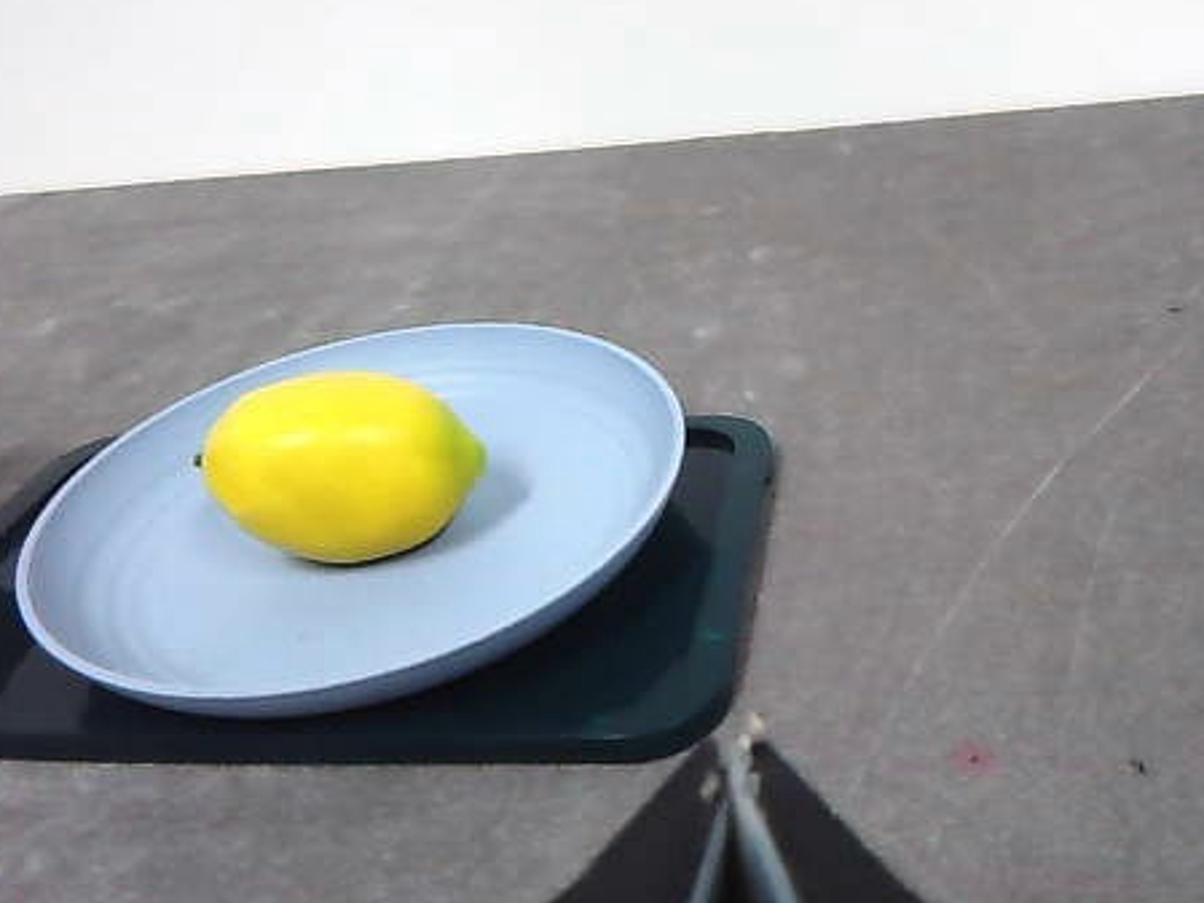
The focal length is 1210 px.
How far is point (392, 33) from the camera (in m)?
0.719
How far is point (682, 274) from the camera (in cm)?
55.5
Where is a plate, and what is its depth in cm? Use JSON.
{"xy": [140, 588], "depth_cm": 36.7}
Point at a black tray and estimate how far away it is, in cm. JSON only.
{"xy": [631, 681], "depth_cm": 31.4}
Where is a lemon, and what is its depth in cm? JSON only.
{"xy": [344, 467], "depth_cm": 34.0}
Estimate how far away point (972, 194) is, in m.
0.594
